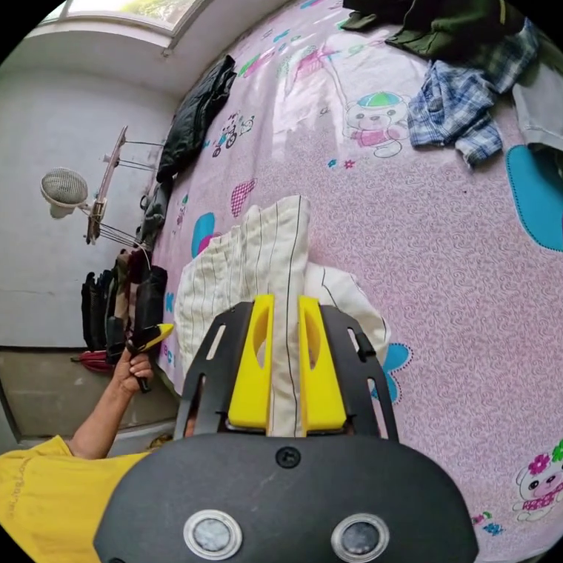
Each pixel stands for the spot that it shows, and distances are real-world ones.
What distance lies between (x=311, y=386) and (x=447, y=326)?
0.609 ft

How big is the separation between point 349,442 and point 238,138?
656 millimetres

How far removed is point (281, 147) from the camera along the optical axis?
36.9cm

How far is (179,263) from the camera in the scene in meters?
0.67

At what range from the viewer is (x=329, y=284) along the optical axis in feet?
0.67

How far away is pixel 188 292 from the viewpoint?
17.01 inches

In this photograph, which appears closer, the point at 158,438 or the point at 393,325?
the point at 393,325

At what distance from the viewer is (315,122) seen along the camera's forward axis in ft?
1.03

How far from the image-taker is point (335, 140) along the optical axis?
0.28 meters

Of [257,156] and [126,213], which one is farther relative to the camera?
[126,213]

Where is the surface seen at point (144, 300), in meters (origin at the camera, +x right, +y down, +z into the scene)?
(-0.565, 0.069, 0.752)

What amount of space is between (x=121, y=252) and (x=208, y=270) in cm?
103.4

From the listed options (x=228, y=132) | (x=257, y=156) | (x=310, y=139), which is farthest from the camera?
(x=228, y=132)

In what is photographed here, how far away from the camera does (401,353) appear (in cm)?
19.5

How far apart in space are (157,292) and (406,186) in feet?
2.76

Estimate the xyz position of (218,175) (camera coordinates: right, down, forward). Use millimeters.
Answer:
(-182, -306, 548)

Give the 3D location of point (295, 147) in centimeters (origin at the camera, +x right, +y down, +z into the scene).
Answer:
(2.4, -24.9, 34.2)

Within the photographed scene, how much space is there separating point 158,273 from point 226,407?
84.6cm

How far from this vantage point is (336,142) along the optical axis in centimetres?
28.1

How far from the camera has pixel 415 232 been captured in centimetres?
20.0

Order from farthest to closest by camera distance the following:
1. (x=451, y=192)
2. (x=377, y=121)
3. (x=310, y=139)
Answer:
(x=310, y=139), (x=377, y=121), (x=451, y=192)

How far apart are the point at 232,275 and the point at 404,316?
263 mm
